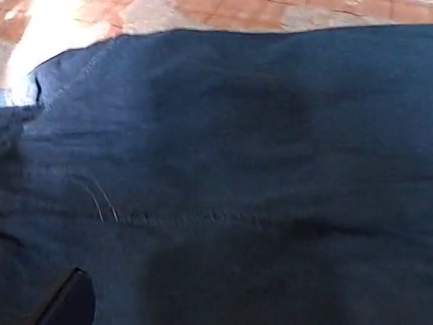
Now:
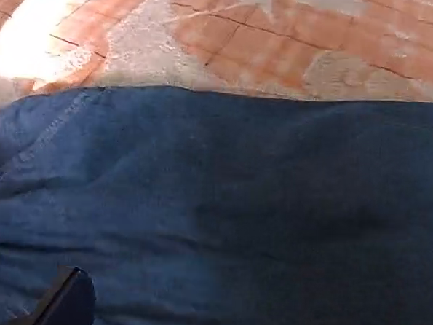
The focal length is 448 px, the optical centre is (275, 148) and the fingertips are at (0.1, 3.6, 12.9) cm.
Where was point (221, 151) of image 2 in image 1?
[227, 60]
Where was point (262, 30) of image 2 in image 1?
out of view
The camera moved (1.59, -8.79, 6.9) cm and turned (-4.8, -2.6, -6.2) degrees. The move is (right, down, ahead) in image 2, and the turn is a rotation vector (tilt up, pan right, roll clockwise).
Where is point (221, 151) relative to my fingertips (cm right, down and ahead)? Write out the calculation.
Match in image 1: (227, 60)
Lens distortion: small
Corrected for the turn = (227, 60) rotated by (4.8, 2.6, 6.2) degrees = (259, 17)
Parallax in y = 17 - 151 = -134 px
Pixels from centre = 17 - 148 = -131 px
Depth = (focal length * move down - pixels from centre * move ahead) / parallax = (448 * (-8.79) - (-131) * 6.9) / (-134) = (-3937.92 - (-903.9)) / (-134) = -3034.02 / (-134) = 22.6 cm
Right of the camera = (x - centre x) * depth / focal length = (221 - 275) * 22.6 / 448 = -2.7 cm
Down from the camera = (y - centre y) * depth / focal length = (151 - 148) * 22.6 / 448 = 0.2 cm
Offset = (right, down, depth) - fingertips = (-2.7, 0.2, 22.6) - (0.1, 3.6, 12.9) = (-2.8, -3.4, 9.7) cm
Would closing now pinch that exact spot? no
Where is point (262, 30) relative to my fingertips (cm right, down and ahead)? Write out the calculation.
Match in image 1: out of view, so can't triangulate
Depth by eye: about 31.9 cm
Right of the camera: about -0.9 cm
Down from the camera: about -8.6 cm
Offset = (right, down, depth) - fingertips = (-0.9, -8.6, 31.9) - (0.1, 3.6, 12.9) = (-1.0, -12.2, 19.0) cm
Would closing now pinch that exact spot? no
